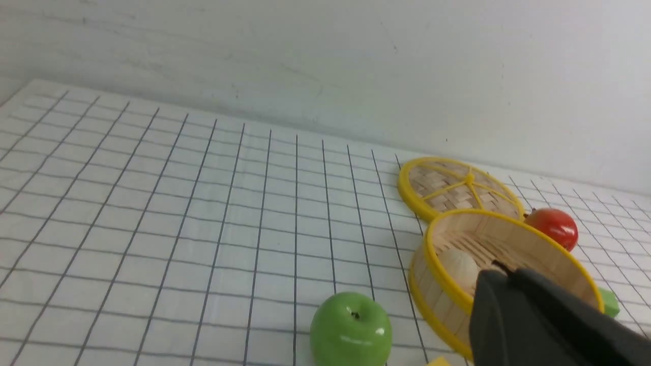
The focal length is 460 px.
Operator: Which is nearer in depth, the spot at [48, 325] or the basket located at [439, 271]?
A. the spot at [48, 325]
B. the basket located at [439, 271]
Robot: A. the spot at [48, 325]
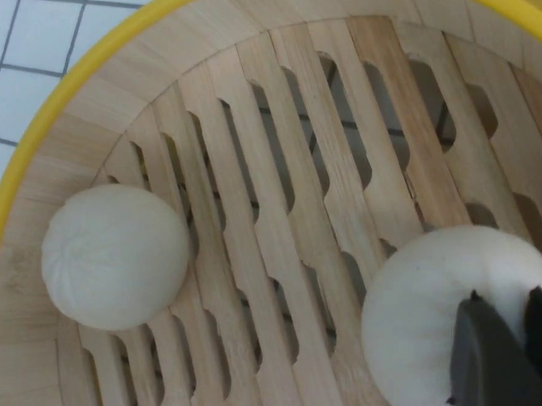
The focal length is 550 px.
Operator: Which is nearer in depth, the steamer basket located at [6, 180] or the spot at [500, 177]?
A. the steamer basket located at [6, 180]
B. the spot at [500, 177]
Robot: B. the spot at [500, 177]
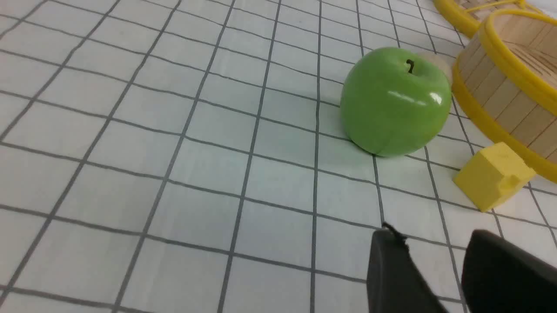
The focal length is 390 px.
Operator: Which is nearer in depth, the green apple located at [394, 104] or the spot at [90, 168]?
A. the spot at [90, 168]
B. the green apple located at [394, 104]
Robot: A. the spot at [90, 168]
